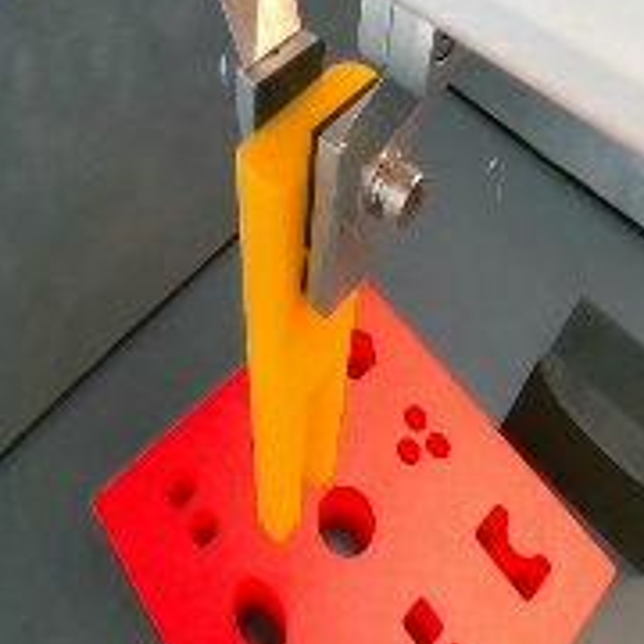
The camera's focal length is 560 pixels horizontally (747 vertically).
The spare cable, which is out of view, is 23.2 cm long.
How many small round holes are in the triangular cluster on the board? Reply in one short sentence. There are three small round holes in the cluster.
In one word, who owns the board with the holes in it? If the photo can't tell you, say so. Unknown
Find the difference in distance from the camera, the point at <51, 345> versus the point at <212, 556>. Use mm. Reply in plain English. I'd say 72 mm.
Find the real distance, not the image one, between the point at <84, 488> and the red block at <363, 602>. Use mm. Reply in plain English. Around 208 mm.
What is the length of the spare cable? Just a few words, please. 23.2 cm
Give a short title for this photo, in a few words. Gripper holding a peg above a pegboard
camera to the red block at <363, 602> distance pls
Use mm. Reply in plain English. That's 322 mm.
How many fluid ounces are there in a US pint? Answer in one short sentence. There are 16 US fluid ounces in a US pint.
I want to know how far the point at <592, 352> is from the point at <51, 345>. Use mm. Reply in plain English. roughly 416 mm
